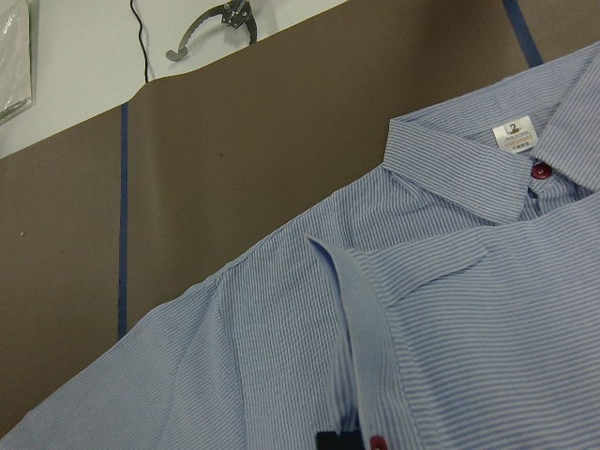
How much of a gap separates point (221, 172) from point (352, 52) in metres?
0.16

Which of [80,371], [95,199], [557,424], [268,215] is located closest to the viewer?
[557,424]

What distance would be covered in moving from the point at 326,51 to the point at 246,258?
0.21 meters

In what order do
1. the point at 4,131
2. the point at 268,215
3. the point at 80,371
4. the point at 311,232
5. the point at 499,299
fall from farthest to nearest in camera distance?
1. the point at 4,131
2. the point at 80,371
3. the point at 268,215
4. the point at 311,232
5. the point at 499,299

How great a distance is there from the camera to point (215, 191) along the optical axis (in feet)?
1.35

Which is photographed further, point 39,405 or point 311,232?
point 39,405

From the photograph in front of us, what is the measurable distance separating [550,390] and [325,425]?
146 mm

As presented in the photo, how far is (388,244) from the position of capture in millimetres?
328

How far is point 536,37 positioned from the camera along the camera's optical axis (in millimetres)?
334

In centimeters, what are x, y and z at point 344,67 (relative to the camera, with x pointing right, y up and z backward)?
(4.0, 14.2, -39.6)

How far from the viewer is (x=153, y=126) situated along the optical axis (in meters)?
0.47

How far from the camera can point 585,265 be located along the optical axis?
27.2 cm

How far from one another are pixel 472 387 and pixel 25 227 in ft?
1.63

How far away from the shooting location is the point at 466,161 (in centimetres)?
32.2

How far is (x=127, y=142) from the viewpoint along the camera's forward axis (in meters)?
0.48

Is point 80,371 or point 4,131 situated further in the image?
point 4,131

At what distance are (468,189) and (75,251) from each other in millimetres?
392

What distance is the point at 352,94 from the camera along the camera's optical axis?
0.38 metres

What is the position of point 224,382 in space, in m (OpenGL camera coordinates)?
(-0.062, -0.128, -0.348)

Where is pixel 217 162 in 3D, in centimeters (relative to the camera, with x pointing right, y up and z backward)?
(-8.2, 5.9, -42.1)

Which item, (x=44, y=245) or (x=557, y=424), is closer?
(x=557, y=424)

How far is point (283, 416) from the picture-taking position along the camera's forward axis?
31.9cm

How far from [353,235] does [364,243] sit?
0.035 ft
